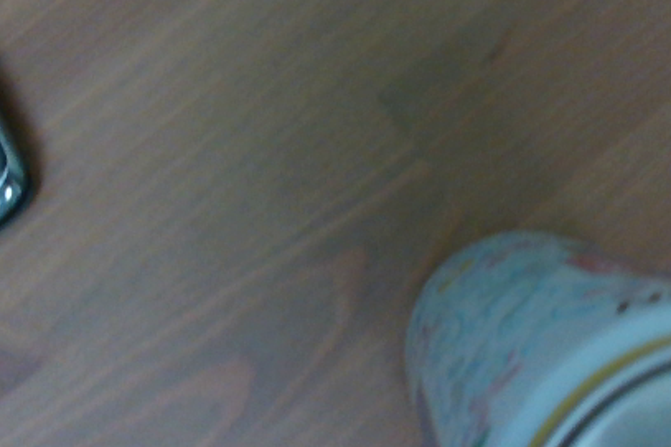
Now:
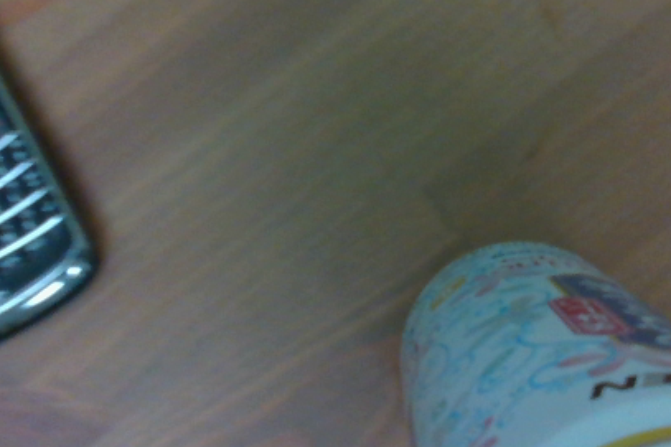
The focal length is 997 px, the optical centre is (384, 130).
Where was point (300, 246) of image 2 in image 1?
[253, 166]
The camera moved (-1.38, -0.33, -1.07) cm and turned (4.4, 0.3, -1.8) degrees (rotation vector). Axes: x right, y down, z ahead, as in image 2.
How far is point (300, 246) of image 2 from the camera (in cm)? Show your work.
In image 1: (253, 166)
Lens distortion: small
Without the rotation = (253, 166) rotated by (-4.4, -0.3, 1.8) degrees = (245, 239)
Disparity in x = 245 - 300 = -55 px
Pixels from centre = 245 - 384 = -139 px
Depth = (focal length × move right - pixels from centre × move ahead) / disparity = (997 × (-1.38) - (-139) × (-1.07)) / (-55) = (-1375.86 - 148.73) / (-55) = -1524.59 / (-55) = 27.7 cm
